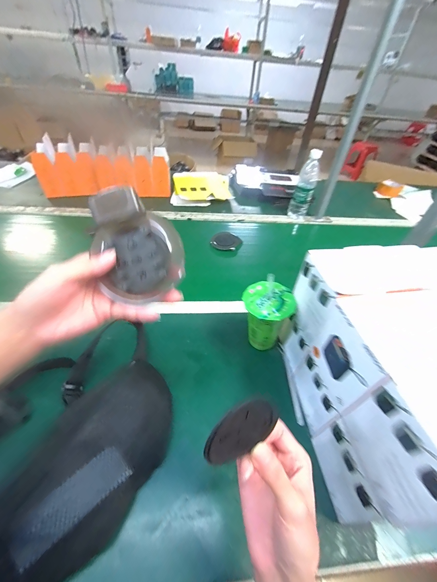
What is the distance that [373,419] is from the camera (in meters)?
0.241

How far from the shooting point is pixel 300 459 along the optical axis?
210 mm

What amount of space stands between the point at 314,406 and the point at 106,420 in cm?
30.0

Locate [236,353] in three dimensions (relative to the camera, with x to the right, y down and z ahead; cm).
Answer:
(3.6, 12.3, 46.7)

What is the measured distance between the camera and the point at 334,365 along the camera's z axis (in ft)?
0.983

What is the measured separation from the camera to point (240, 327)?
50.7cm

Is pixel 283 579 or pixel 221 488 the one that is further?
pixel 221 488

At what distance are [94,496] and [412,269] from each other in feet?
1.635

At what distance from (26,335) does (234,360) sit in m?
0.332

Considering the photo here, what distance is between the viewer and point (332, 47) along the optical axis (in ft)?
5.673

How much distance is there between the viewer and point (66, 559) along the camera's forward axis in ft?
0.798

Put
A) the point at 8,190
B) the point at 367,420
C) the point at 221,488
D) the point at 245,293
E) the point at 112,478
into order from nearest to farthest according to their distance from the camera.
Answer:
1. the point at 367,420
2. the point at 112,478
3. the point at 221,488
4. the point at 245,293
5. the point at 8,190

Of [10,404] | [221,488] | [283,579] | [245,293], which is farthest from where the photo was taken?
[245,293]

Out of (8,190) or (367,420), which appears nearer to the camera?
(367,420)

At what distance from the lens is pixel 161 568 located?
0.267 metres

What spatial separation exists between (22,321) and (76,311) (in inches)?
1.60

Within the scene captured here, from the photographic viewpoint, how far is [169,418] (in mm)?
344

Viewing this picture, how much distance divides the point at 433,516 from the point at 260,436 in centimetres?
14.7

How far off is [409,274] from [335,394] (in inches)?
7.77

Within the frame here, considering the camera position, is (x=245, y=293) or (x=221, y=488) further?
(x=245, y=293)

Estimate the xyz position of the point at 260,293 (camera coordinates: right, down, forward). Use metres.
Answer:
(0.074, 0.005, 0.412)

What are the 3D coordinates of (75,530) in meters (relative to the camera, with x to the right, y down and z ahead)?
(-0.152, 0.254, 0.251)

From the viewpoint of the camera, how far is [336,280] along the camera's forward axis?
12.34 inches
